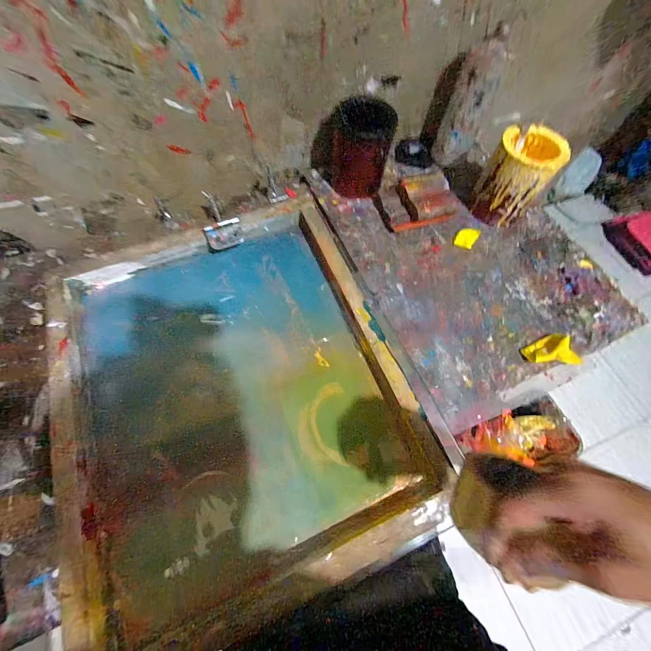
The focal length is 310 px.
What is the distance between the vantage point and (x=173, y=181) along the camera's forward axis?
0.575m

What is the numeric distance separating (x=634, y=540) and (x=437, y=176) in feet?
1.974

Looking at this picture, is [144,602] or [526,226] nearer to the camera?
[144,602]

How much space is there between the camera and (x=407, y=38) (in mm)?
508

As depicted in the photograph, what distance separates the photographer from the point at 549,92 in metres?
0.698

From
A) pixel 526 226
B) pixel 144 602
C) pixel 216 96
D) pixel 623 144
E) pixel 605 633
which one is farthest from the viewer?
pixel 623 144

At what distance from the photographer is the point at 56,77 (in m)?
0.403

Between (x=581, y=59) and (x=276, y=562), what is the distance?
1.087m

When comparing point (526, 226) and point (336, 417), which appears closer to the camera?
point (336, 417)

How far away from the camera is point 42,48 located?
1.233 ft

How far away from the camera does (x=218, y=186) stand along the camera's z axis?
621 mm

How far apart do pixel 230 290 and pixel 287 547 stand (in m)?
0.383

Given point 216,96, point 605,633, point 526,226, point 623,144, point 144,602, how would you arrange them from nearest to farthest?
point 144,602 < point 216,96 < point 526,226 < point 605,633 < point 623,144

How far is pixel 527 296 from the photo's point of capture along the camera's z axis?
1.761ft

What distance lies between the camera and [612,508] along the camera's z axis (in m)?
0.185

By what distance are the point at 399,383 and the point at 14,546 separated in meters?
0.517

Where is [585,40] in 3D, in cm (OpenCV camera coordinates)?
(52.1, -57.2, 61.6)

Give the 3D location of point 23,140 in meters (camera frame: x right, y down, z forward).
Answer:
(-0.442, -0.270, 0.449)

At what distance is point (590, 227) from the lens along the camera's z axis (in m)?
1.387

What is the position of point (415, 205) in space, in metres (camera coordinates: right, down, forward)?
(0.163, -0.218, 0.558)

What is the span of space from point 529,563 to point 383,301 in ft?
1.264

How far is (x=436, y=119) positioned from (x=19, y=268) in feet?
2.737

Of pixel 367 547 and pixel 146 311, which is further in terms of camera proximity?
pixel 146 311
